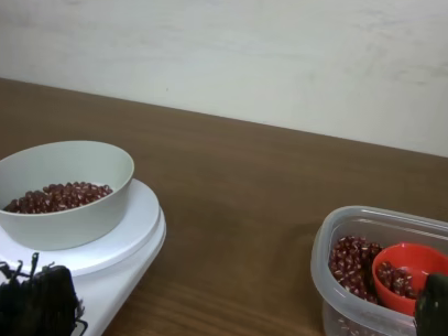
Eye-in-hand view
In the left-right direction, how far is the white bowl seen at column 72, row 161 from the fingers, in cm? Left 18.1 centimeters.
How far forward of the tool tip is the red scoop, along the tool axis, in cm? 15.5 centimeters.
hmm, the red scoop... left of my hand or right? Right.
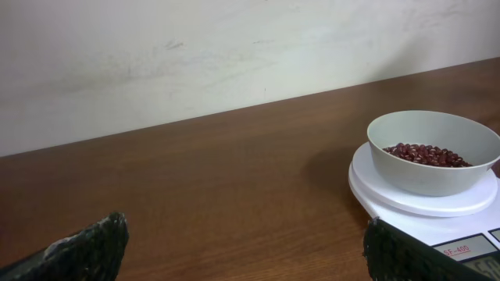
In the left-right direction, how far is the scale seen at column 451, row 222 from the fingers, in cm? Right 20.0 centimeters.
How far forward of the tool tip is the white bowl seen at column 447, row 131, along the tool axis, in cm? 20.7 centimeters.
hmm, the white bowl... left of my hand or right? Right.
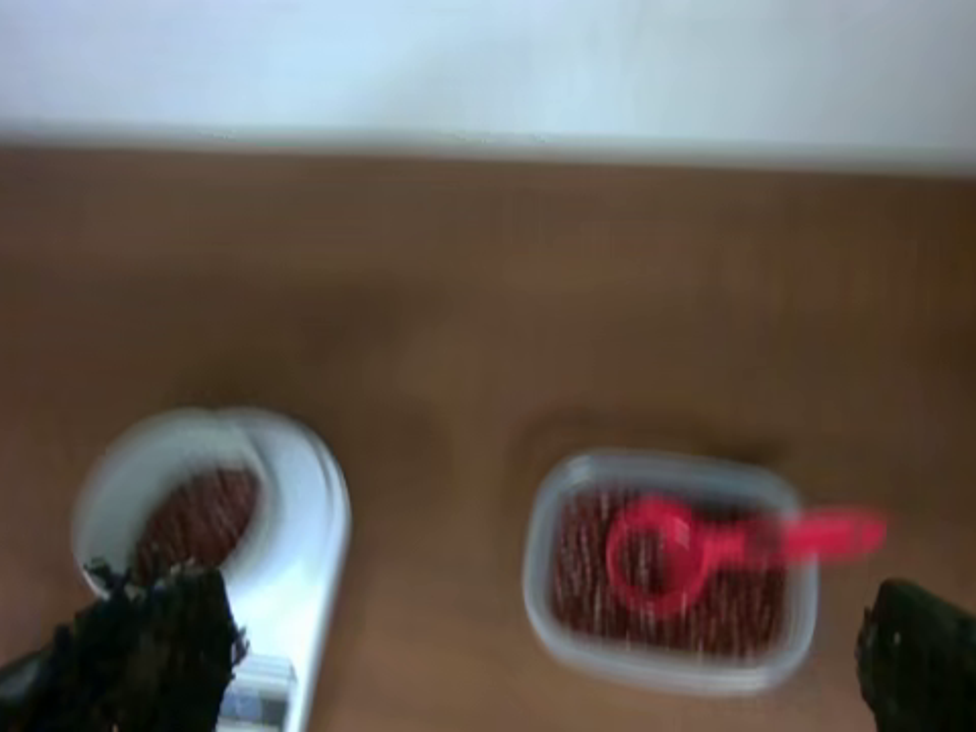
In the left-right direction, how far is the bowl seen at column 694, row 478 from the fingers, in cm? Right 8.1 centimeters.
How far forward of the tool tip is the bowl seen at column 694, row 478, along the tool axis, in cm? 26.0 centimeters.
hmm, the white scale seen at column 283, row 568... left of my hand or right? Left.
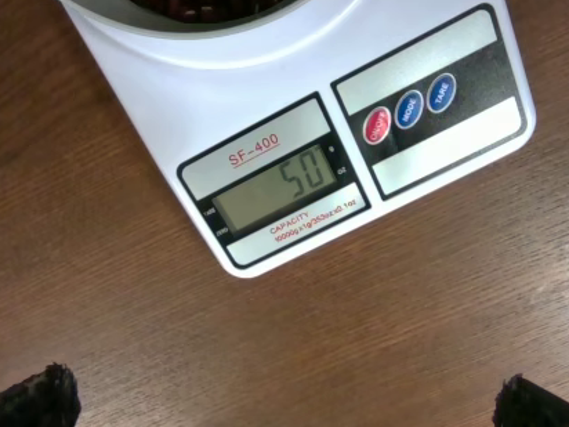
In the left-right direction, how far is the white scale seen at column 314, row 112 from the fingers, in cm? Right 0.8 centimeters.
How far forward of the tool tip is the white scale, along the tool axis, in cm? 11.9 centimeters.
